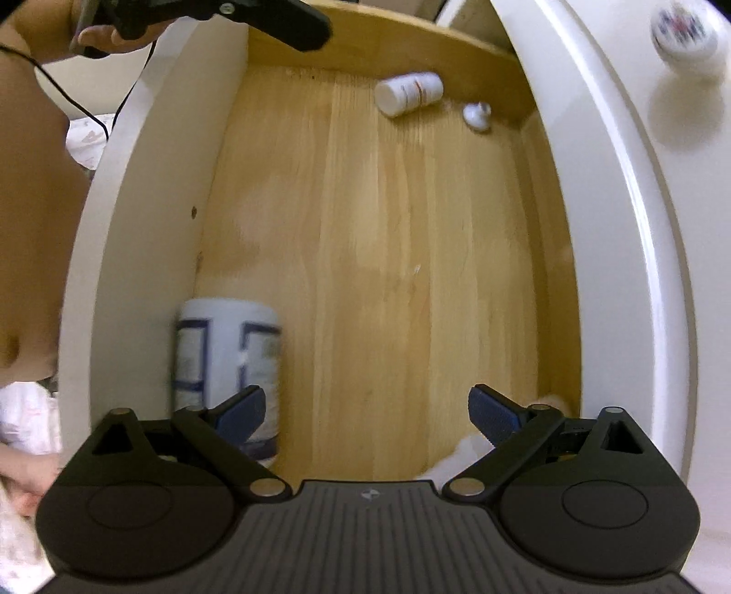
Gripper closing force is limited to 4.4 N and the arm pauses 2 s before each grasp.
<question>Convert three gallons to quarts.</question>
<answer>Three gallons is 12 quarts.</answer>
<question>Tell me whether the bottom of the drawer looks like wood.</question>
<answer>Yes, it looks like wood.</answer>
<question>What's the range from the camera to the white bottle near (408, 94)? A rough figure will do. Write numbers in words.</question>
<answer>twenty-four centimetres</answer>
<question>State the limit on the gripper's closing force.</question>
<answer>4.4 N</answer>
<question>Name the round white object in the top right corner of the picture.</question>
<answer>It is a round white knob on the front of the furniture.</answer>
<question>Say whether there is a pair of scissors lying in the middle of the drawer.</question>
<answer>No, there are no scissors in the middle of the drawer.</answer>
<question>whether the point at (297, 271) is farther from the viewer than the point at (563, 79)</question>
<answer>yes</answer>
